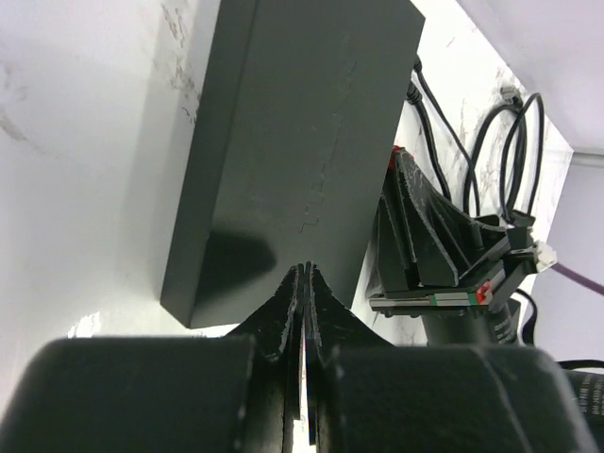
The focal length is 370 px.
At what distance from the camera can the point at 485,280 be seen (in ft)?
0.682

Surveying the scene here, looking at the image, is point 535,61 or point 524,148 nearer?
point 535,61

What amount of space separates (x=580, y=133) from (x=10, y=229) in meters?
0.668

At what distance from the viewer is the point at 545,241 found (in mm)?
635

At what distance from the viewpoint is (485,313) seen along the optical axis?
21.7 cm

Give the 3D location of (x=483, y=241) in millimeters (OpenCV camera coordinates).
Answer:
(123, 9, 257)

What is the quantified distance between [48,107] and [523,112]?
0.411m

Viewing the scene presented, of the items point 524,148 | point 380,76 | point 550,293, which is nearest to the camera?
point 380,76

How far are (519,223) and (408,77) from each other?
0.320 m

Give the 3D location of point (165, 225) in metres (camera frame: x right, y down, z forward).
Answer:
(-0.055, -0.001, 0.144)

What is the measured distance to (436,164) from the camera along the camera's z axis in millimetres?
278

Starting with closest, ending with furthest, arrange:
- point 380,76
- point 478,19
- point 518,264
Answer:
point 380,76, point 518,264, point 478,19

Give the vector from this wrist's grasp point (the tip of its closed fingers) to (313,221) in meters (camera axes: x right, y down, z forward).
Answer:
(0.004, -0.021, 0.003)

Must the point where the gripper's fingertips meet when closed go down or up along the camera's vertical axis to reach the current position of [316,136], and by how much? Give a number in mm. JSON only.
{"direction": "up", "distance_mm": 55}

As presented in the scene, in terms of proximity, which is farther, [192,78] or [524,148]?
[524,148]

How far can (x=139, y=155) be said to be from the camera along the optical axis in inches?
5.14

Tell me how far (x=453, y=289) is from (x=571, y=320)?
0.622m

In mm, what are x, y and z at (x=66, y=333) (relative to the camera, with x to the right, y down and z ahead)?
(-84, 37, 128)

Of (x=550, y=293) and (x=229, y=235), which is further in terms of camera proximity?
(x=550, y=293)

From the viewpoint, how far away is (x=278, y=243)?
0.141 metres

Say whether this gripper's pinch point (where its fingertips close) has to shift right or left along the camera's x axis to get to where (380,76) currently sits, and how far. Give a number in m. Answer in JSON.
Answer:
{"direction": "right", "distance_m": 0.036}

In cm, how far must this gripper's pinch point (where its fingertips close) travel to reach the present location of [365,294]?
12.1

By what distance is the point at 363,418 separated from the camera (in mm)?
30

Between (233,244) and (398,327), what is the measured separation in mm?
220

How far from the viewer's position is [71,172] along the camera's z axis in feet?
0.384

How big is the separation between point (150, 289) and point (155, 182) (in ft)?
0.139

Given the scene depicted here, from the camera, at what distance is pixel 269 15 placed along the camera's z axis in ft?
0.409
